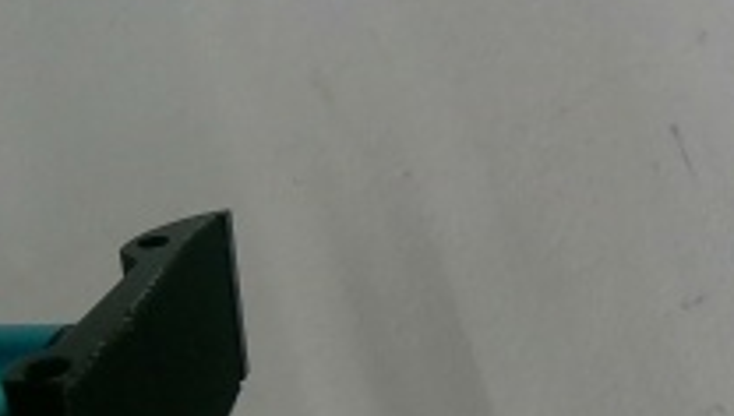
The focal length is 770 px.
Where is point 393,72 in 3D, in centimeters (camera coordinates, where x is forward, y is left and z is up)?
(19.9, -0.7, 3.5)

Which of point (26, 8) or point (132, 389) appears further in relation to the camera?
point (26, 8)

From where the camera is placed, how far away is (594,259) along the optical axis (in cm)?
19.2

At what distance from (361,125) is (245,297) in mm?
52

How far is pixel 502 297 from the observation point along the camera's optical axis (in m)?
0.191

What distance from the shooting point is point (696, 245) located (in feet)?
0.627

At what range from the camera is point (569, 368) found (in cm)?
18.9

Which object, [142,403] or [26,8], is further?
[26,8]

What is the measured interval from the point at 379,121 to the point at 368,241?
0.031 meters

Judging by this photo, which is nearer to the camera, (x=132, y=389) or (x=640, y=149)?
(x=132, y=389)

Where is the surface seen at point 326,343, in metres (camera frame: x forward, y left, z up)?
(0.192, 0.009, -0.033)

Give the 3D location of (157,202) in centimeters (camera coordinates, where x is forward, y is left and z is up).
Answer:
(19.7, 5.1, 0.1)

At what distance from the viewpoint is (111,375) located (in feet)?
0.239

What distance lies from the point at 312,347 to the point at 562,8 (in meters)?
0.109

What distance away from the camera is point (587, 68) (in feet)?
0.647

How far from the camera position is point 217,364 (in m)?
0.100

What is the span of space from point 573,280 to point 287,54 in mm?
93

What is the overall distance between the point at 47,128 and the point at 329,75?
7.1cm

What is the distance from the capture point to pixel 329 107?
0.198 metres

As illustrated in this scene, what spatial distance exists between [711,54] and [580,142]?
0.145 ft

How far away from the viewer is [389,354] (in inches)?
7.51
